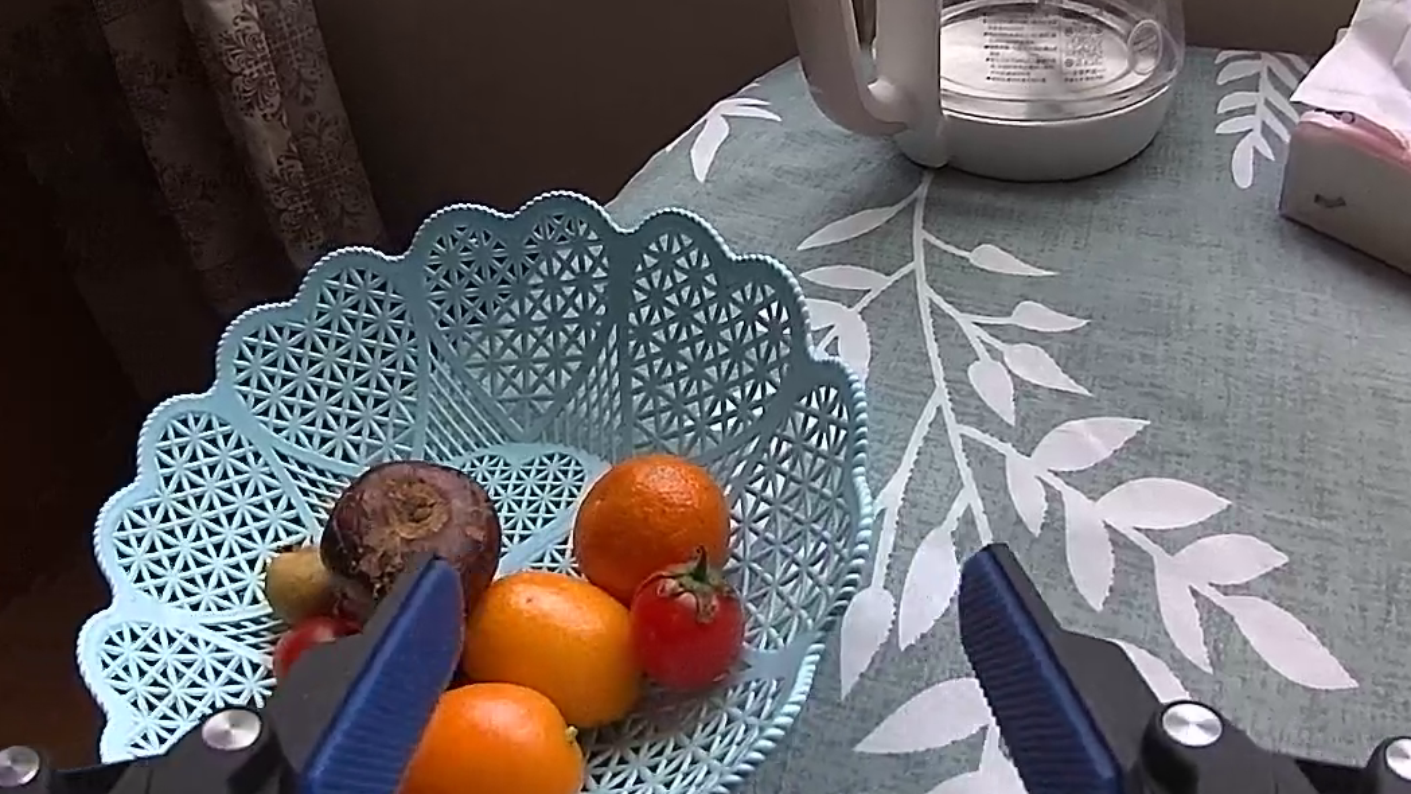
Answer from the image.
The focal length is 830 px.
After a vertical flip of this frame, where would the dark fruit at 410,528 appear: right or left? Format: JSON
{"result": "left"}
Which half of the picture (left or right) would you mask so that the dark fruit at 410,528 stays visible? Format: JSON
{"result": "right"}
